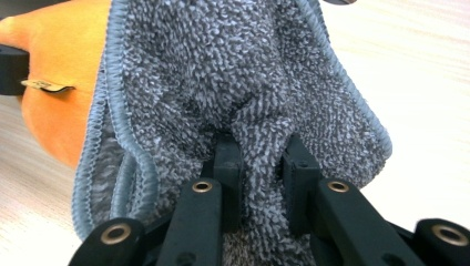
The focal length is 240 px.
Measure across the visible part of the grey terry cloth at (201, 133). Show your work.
Actual span ≈ 12.4 cm
Edges: (88, 133), (386, 133)
Span in the image = 386 − 88 = 298 px
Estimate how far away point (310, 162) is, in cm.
7.9
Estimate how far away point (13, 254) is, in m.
0.15
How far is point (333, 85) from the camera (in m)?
0.11
